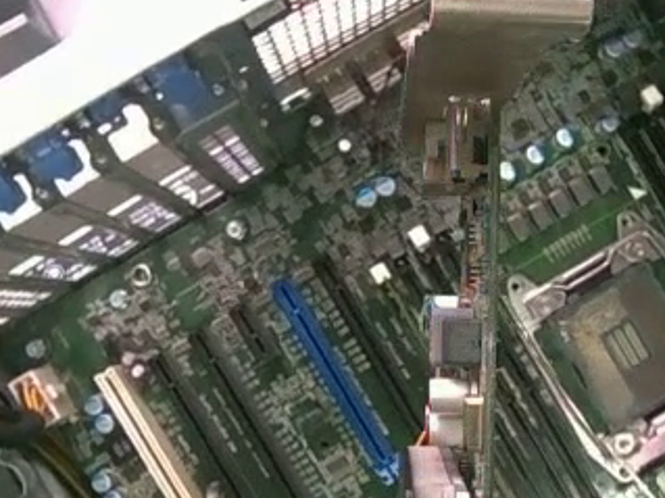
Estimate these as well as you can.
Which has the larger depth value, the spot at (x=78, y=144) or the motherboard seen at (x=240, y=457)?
The motherboard seen at (x=240, y=457)
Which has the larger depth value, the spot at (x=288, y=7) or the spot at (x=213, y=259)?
The spot at (x=213, y=259)
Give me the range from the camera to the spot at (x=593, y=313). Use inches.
Approximately 13.7 in
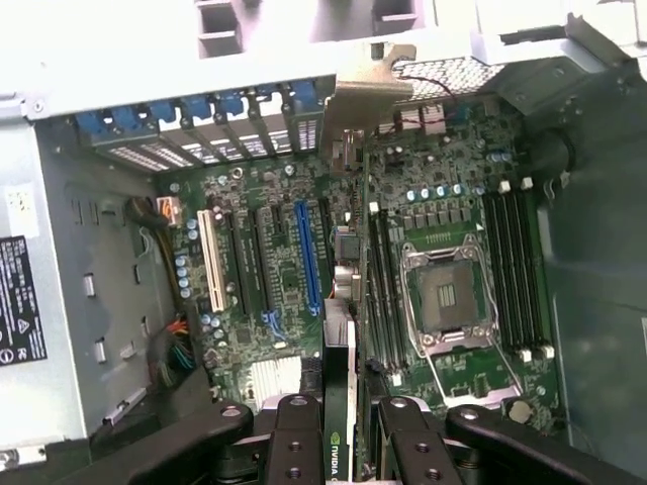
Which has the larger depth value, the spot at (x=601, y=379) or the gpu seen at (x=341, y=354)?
The spot at (x=601, y=379)
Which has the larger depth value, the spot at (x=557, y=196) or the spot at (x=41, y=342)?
The spot at (x=557, y=196)
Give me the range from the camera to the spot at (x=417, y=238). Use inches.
Approximately 13.8 in
